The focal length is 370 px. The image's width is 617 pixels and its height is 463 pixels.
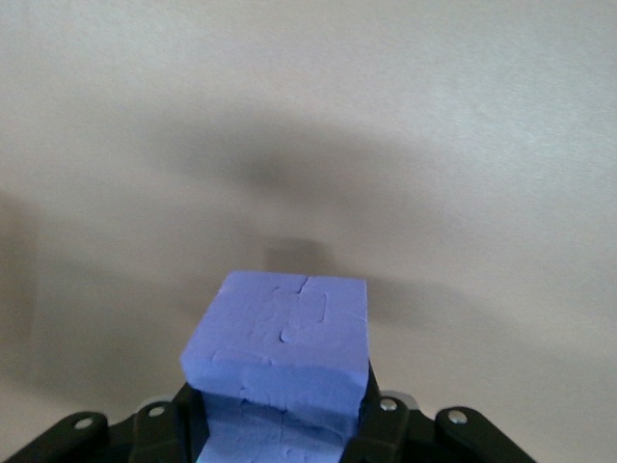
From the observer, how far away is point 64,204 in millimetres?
261

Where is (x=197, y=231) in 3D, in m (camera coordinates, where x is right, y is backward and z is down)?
(-0.074, -0.244, -0.001)

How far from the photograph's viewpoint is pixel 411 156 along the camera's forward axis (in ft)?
0.676

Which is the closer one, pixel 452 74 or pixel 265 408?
pixel 265 408

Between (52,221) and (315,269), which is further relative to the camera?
(52,221)

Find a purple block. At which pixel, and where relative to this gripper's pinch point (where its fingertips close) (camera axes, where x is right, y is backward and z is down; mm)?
[281, 338], offset (1, 36, -24)

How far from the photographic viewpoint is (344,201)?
22.0 cm

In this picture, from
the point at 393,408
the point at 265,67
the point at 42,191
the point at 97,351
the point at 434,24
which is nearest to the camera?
the point at 393,408

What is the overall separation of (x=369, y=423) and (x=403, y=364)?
14.3 cm

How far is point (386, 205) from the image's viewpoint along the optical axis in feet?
0.707

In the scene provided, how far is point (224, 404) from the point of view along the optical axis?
0.410 feet

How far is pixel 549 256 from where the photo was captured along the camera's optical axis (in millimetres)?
204

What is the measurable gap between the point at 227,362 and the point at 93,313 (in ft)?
0.700

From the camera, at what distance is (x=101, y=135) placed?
0.794 feet

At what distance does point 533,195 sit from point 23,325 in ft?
1.236

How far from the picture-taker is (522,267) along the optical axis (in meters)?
0.208

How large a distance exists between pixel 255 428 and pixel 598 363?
20.3cm

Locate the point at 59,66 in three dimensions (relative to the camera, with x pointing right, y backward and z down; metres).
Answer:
(-0.161, -0.236, -0.107)
